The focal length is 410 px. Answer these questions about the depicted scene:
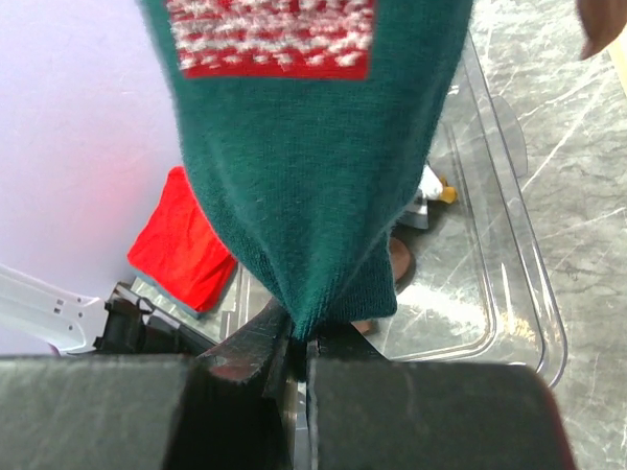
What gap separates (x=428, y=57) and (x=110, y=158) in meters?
0.851

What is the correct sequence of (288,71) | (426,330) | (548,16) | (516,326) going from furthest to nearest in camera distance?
1. (548,16)
2. (426,330)
3. (516,326)
4. (288,71)

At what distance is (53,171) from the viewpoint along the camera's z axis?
2.450ft

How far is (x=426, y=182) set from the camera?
42.5cm

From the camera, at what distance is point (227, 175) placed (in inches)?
3.65

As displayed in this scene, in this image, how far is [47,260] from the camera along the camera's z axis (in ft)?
2.488

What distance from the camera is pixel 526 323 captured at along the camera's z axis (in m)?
0.352

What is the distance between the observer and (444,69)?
0.084 m

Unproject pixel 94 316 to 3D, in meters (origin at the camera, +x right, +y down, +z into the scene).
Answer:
(-0.276, 0.104, 0.520)

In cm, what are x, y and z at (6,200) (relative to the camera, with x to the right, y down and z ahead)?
(-52.4, -6.0, 70.4)

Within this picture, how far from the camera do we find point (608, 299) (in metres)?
0.322

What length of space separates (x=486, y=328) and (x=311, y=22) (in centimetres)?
35.7

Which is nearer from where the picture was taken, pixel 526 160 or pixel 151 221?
pixel 526 160

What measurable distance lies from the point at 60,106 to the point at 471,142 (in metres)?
0.705

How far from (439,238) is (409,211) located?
4.4 cm

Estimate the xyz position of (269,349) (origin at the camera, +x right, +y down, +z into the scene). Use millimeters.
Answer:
(-9, 23, 81)

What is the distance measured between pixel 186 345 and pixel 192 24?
60.5cm

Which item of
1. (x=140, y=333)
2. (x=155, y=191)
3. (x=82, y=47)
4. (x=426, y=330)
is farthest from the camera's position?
(x=155, y=191)

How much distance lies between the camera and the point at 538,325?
0.346 m

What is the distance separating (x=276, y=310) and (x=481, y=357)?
316mm

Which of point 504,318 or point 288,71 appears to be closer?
point 288,71

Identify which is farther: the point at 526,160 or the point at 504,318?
the point at 526,160

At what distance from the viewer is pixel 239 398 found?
1.85 inches
